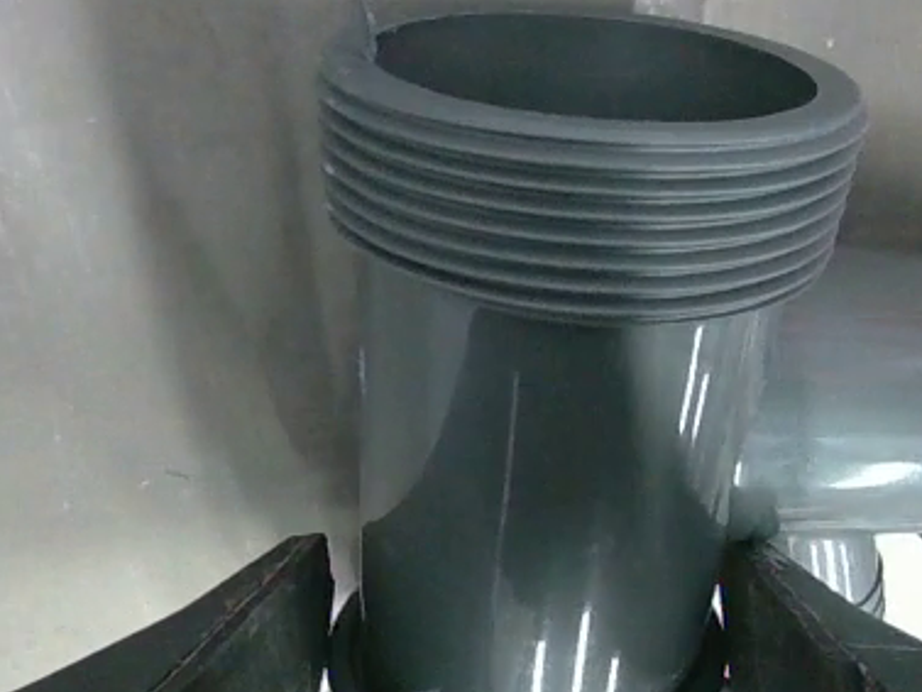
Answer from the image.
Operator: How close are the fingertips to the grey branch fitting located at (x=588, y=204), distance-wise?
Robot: about 75 mm
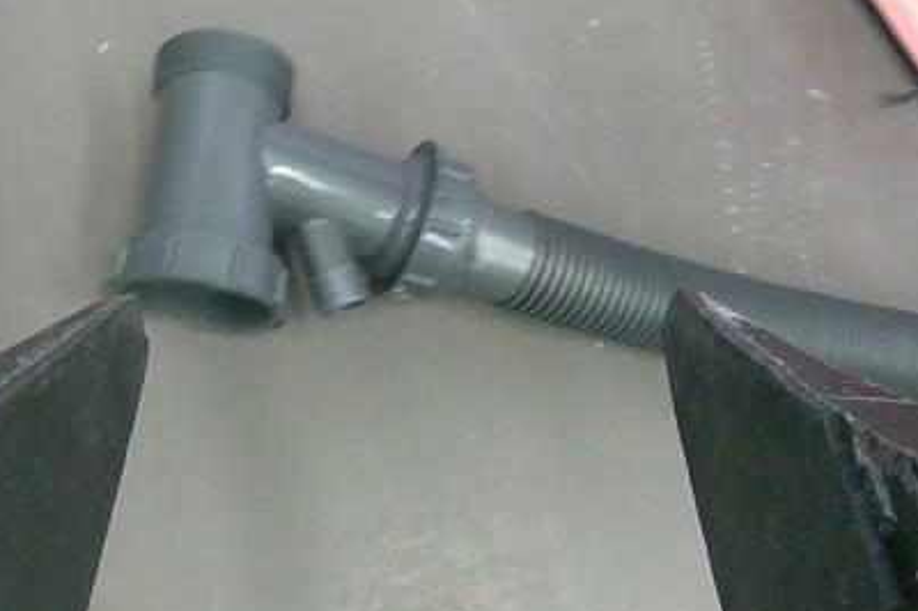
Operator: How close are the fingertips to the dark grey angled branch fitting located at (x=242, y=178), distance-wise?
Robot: about 195 mm
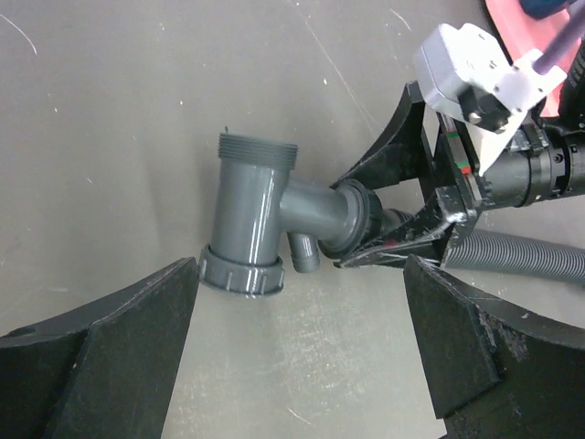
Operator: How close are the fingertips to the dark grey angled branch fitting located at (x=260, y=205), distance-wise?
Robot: about 101 mm
